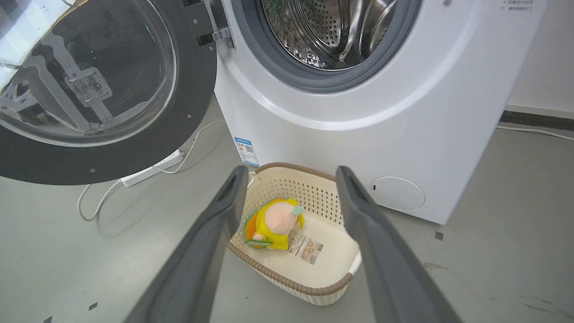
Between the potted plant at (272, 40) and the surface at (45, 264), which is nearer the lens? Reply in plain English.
No potted plant in view, so I can't say.
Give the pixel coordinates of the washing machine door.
(195, 89)
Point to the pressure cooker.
I don't see any pressure cooker in this image.
